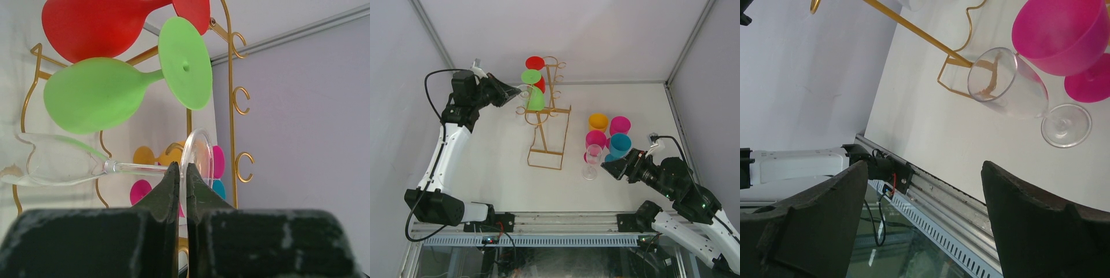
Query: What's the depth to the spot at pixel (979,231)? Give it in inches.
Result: It's 16.5 inches away.
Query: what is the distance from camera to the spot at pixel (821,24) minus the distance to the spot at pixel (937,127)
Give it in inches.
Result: It's 7.1 inches farther away.
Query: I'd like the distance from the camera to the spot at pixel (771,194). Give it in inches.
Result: 30.6 inches.
